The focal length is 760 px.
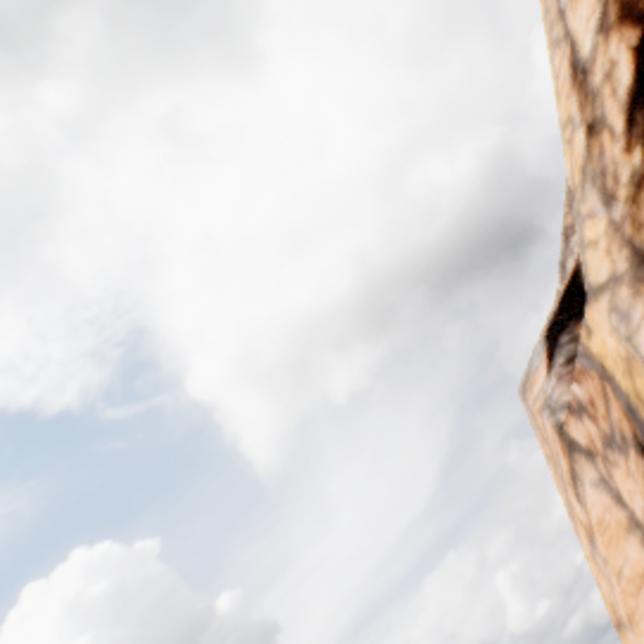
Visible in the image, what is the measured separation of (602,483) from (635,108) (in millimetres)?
2896

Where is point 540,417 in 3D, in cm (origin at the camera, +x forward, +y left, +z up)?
(749, -228, -89)

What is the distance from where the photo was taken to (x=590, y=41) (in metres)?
4.80

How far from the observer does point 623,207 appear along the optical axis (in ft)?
14.4

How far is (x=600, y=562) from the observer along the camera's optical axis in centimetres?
641

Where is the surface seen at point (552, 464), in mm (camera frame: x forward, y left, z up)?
(7699, -2452, -1385)

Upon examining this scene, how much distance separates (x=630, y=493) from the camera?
524 centimetres

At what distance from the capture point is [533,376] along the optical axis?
843 centimetres

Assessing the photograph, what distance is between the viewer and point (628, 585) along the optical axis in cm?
531

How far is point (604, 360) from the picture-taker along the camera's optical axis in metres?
4.90

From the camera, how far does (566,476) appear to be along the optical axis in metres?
6.87

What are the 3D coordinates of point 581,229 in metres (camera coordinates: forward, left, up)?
(5.01, -1.86, 0.65)

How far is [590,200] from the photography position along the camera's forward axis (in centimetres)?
480
